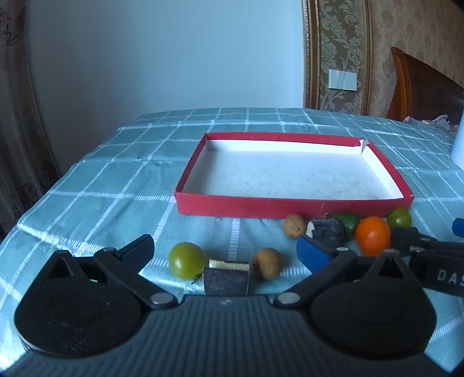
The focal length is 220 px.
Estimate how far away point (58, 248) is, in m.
0.211
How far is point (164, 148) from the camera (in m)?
0.436
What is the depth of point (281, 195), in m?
0.282
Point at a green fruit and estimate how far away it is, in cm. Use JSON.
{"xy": [187, 260], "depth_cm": 17.2}
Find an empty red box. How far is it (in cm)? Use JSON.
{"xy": [293, 207], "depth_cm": 22.8}
